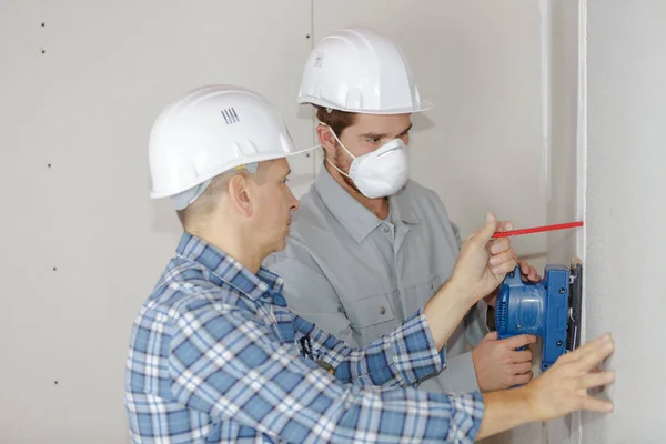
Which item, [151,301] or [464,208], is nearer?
[151,301]

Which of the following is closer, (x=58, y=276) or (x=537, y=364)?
(x=537, y=364)

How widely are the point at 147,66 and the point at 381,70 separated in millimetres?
1001

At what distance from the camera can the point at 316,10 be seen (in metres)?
2.60

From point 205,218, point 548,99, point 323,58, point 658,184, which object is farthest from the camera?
point 548,99

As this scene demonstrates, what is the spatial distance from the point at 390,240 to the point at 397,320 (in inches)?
8.0

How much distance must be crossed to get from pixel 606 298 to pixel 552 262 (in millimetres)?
923

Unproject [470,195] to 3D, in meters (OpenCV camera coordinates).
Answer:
(0.43, -0.08, 2.59)

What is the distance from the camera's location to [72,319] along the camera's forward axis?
2.84 metres

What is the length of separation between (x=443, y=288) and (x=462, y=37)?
3.49ft

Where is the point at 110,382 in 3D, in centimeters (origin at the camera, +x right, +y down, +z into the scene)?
(-76, 55, 284)

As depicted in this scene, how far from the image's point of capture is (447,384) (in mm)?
2027

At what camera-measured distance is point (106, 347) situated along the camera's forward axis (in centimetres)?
283

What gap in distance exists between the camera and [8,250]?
2.86 metres

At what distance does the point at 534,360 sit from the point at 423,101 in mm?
842

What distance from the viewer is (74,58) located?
8.97 ft

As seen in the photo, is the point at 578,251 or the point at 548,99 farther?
the point at 548,99

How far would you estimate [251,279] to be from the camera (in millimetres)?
1461

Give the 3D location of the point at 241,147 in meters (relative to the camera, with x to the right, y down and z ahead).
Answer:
(-0.16, -0.13, 1.47)

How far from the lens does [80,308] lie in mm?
2826

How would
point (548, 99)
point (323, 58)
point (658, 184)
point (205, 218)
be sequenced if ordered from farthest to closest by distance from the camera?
1. point (548, 99)
2. point (323, 58)
3. point (205, 218)
4. point (658, 184)

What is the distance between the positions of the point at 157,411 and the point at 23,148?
175 centimetres

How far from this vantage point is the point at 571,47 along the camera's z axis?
2.03 m
